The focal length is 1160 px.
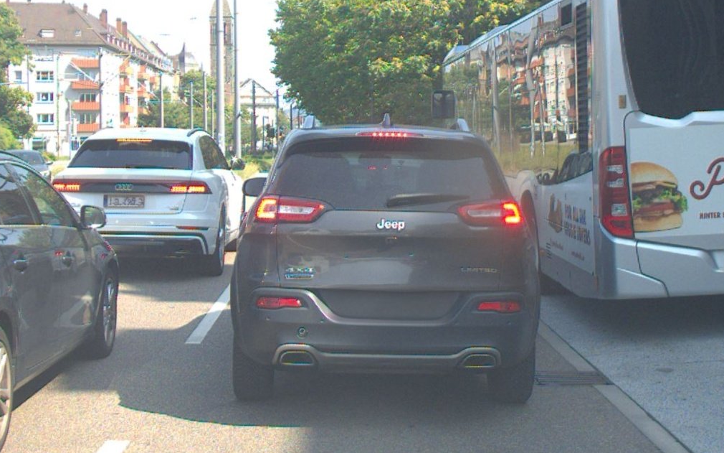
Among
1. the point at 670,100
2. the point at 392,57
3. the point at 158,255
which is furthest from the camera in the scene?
the point at 392,57

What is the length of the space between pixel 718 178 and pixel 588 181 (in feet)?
3.47

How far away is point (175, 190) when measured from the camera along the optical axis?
12738mm

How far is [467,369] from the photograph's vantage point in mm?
6950

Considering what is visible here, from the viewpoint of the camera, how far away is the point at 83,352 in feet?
26.9

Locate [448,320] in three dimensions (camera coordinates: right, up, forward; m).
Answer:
(0.47, -0.48, 6.35)

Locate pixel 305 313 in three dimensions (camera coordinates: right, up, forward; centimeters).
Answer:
(-31, -44, 628)

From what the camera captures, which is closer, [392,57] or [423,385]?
[423,385]

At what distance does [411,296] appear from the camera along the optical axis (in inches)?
251

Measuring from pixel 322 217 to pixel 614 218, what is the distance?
11.0ft

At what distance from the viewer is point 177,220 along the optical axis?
12686 mm

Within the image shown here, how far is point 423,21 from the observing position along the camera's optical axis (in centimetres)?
6380

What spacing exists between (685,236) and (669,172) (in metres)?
0.48

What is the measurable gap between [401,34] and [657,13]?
6136 cm

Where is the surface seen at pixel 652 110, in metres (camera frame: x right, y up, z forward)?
(2.23, 0.85, 8.84)

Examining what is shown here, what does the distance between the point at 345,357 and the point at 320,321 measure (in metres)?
0.23

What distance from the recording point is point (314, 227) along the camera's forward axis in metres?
6.36

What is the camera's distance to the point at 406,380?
7.11 metres

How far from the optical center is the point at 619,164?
8874 mm

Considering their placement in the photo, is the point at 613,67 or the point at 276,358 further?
the point at 613,67

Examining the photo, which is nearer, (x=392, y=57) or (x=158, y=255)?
(x=158, y=255)

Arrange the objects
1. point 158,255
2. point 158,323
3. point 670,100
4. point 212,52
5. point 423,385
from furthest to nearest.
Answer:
point 212,52
point 158,255
point 158,323
point 670,100
point 423,385

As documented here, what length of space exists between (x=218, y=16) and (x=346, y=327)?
39485 millimetres
